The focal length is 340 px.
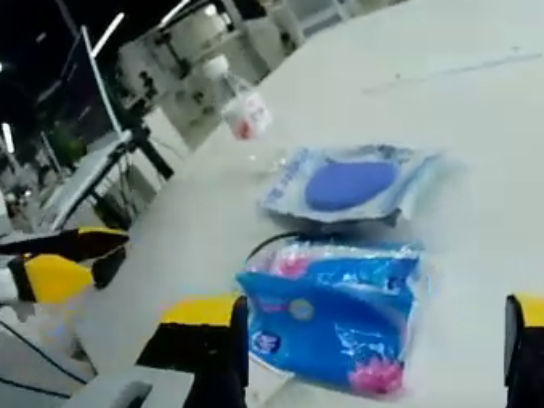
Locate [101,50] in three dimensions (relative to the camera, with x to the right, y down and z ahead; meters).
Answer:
(-2.907, -2.201, 4.578)

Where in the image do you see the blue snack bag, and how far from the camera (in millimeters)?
(324, 315), 226 millimeters

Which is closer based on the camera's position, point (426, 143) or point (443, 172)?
point (443, 172)

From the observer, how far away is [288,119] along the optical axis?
0.614 meters

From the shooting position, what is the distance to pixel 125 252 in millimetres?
610

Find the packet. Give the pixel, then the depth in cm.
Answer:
(352,183), 32.9 cm

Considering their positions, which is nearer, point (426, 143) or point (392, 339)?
point (392, 339)

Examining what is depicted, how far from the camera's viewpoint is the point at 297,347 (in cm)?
23.1

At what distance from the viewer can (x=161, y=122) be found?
6.963 ft

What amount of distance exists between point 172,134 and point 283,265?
2.090 metres

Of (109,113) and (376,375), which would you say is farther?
(109,113)

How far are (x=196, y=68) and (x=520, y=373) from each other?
521.7cm

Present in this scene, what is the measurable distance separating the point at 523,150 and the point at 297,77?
25.14 inches

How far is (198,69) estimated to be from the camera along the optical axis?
4.715 meters

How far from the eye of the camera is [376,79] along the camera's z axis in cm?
52.7

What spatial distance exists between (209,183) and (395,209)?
16.71 inches

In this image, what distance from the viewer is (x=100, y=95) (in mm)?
621

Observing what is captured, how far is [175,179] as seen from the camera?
745 mm

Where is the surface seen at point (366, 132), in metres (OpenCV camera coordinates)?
(0.123, -0.093, 0.422)
